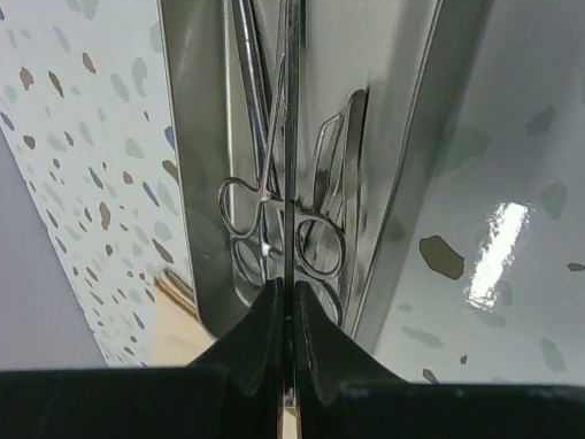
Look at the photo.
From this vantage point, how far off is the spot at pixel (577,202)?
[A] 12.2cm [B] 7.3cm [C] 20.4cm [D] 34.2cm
A
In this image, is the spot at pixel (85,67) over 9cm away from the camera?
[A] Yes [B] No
A
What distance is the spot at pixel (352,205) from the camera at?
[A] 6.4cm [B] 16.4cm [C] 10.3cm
B
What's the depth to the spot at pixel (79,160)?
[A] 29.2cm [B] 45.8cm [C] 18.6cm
A
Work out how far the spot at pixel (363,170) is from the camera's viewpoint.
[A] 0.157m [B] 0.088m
A
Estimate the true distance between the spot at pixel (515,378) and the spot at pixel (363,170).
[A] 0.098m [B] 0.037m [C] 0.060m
A
